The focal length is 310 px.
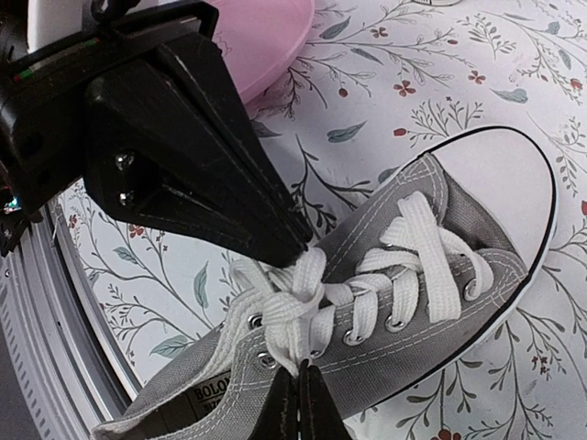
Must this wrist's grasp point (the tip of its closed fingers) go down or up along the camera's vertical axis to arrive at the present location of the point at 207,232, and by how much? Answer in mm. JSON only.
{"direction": "up", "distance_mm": 47}

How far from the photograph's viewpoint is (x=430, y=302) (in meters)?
0.10

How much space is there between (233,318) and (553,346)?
6.47 inches

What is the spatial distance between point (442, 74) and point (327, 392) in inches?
8.01

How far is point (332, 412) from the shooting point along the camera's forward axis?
0.07m

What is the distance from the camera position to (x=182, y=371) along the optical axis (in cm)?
11.8

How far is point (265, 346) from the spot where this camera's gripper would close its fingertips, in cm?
1.7

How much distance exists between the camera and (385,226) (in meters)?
0.12

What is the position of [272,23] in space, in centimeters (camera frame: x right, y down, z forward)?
(-1.9, -16.9, 23.6)

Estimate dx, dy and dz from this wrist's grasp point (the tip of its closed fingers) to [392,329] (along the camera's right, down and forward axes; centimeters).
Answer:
(3.4, -1.1, 1.3)

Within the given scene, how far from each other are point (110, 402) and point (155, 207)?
0.593 feet

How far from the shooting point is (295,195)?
7.31 inches

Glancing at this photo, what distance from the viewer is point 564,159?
14.3cm

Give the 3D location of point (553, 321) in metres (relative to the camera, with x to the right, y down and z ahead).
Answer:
(0.139, 0.056, 0.122)

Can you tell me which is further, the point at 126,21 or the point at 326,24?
the point at 326,24

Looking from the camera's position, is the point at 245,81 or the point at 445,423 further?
the point at 245,81

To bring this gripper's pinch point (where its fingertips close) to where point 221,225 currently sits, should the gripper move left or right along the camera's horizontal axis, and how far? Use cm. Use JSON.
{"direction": "left", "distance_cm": 2.6}

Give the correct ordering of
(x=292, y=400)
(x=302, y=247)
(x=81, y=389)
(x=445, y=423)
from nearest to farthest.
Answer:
1. (x=292, y=400)
2. (x=302, y=247)
3. (x=445, y=423)
4. (x=81, y=389)

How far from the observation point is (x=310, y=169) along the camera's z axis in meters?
0.19

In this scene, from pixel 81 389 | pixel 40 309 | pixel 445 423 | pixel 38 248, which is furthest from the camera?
pixel 38 248

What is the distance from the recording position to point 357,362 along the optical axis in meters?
0.11

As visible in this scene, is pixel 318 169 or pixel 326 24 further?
pixel 326 24

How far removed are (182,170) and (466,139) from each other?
0.12 m

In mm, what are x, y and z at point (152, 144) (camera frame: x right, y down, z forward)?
(-37, -19, 75)

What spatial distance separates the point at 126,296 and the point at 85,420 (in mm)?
119

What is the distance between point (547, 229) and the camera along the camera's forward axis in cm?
10.9

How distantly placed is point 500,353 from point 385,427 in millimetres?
71
